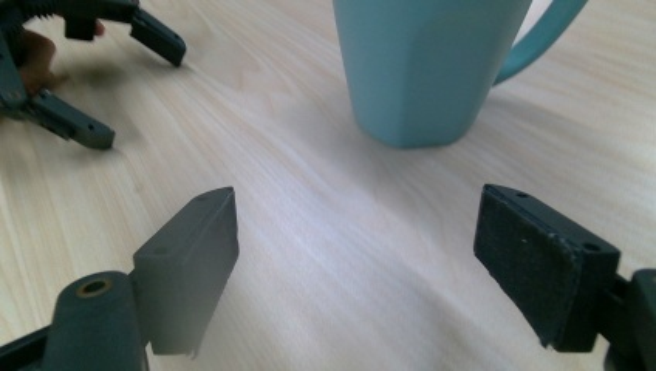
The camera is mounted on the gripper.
**Find the depth of the mug at (426, 70). No need to be exact.**
Around 0.14 m.

**What distance separates the surface at (257, 207) from the camera? No need to be exact.**
I'd say 0.17 m.

**From the camera's point of view, is the surface at (305, 164) more than 0.1 m away?**
Yes

**Guess how far the surface at (136, 181) is from the lens. No need to be exact.**
The depth is 0.19 m.

**Which one is closer to the lens, the surface at (64, 16) or the surface at (511, 178), in this image?**
Pretty sure it's the surface at (511, 178).

